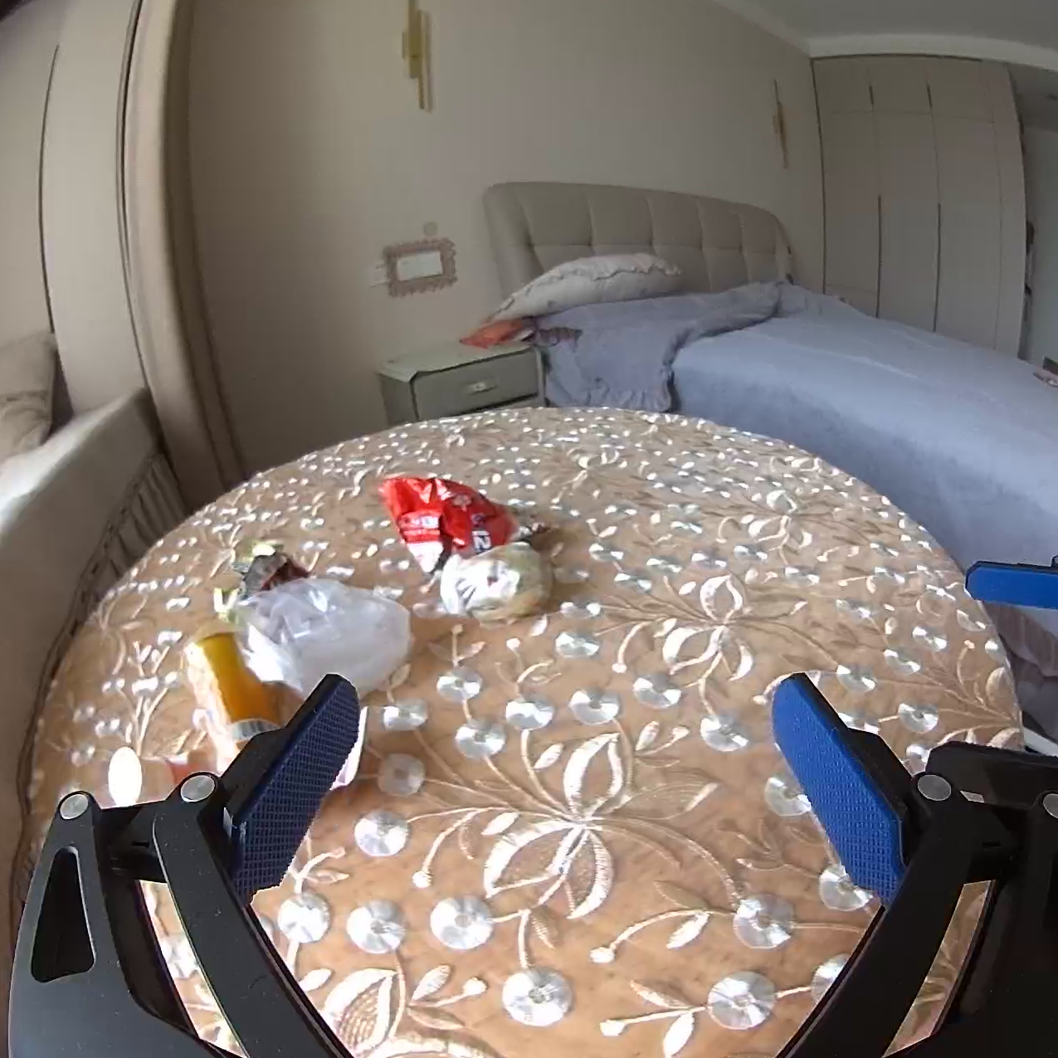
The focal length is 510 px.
[request] Would pushing the red snack wrapper at (x=446, y=514) toward the orange bottle at (x=233, y=689) send it rightward in this image?
(A) no (B) yes
[reply] A
[request] Sweeping a vertical line from the image's left edge toward its right, would it reach the red snack wrapper at (x=446, y=514) before the orange bottle at (x=233, y=689)?
(A) yes (B) no
[reply] B
[request] If a lamp at the camera lit two equally pale objects, which would get less light, the orange bottle at (x=233, y=689) or the red snack wrapper at (x=446, y=514)?
(A) the orange bottle (B) the red snack wrapper
[reply] B
